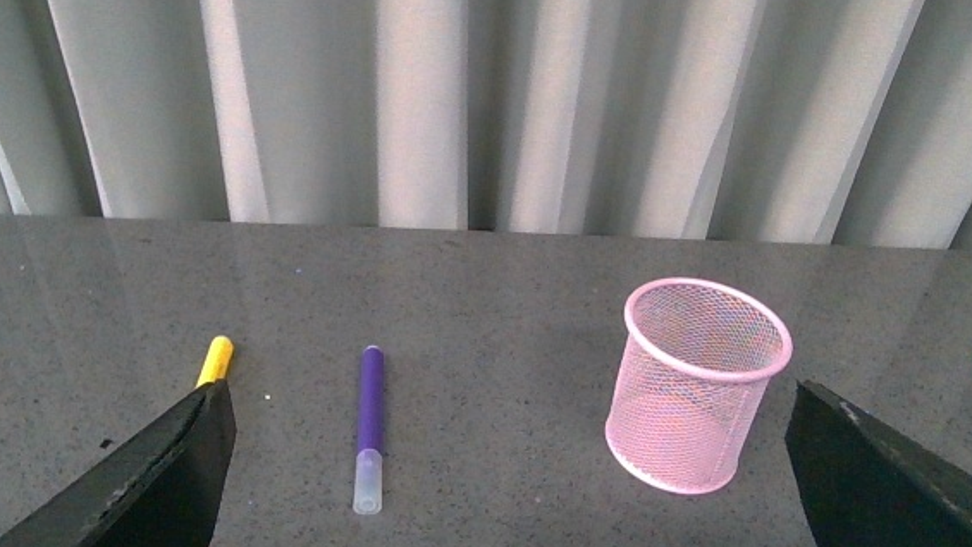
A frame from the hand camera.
Prompt: How long is it, the cup at <699, 384>?
Response: ~12cm

Prompt: Is the purple pen at <369, 429> nearer to the camera than the cup at <699, 384>, or the other way round?
Response: The cup

Prompt: Distance from the cup at <699, 384> to the purple pen at <369, 429>?
Response: ~20cm

